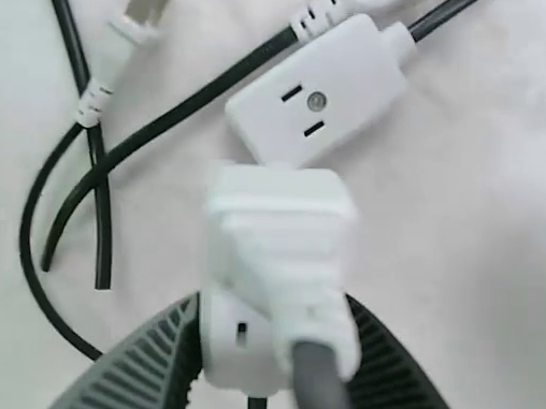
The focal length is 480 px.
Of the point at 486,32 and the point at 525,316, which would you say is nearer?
the point at 486,32

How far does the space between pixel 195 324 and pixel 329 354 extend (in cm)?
4.4

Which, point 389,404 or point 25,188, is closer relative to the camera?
point 389,404

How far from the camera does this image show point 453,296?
0.178 m

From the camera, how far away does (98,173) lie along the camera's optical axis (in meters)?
0.165

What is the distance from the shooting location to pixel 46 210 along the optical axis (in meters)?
0.177

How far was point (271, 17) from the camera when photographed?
15.6cm

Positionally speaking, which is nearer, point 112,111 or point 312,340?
point 312,340

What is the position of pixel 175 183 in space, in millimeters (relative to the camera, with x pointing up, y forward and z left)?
(8, 172, 35)

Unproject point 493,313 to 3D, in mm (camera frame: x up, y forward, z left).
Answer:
(-40, 178, -80)

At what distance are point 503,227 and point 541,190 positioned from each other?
0.054ft

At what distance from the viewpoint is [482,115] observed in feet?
0.529

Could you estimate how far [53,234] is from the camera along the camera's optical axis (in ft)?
0.571

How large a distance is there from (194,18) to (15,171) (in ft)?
0.278

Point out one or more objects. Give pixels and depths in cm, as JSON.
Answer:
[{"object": "white plug", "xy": [279, 232], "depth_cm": 9.8}, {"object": "outlet socket", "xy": [317, 96], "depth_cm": 14.3}]

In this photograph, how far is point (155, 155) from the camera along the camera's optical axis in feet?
0.557

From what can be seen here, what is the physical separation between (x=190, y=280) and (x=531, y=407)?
13.8cm

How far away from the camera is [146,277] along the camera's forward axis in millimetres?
182
